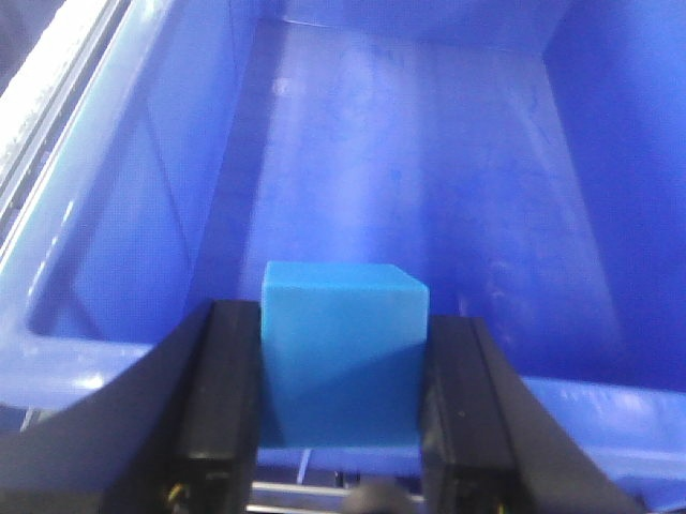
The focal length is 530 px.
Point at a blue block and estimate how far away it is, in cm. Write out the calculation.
Pixel: (344, 326)
Opposite edges: (264, 354), (423, 357)
Span in the image = √((423 - 264)² + (357 - 354)²) = 159 px
Physical span ≈ 3.0 cm
Distance from the camera = focal length × physical span / span in the image = 530 × 3.0 / 159 = 10.0 cm
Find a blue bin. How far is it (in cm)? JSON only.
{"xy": [487, 147], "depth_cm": 47.0}
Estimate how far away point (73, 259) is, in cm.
19.2
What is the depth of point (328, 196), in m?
0.415
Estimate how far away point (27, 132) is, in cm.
44.2
